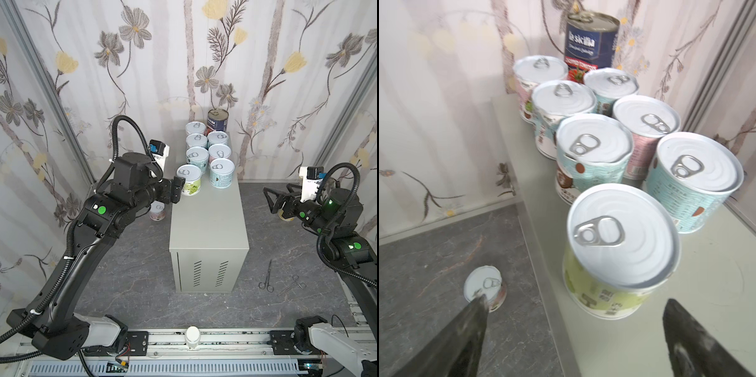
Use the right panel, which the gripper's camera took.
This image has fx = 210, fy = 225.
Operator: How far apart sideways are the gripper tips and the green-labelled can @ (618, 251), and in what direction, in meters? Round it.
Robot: Right: 0.03 m.
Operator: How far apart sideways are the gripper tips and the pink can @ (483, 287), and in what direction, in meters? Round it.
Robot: Left: 0.19 m.
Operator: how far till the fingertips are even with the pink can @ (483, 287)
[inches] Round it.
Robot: 10 in.
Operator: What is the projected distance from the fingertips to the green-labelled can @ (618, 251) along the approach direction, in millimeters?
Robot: 40 mm.
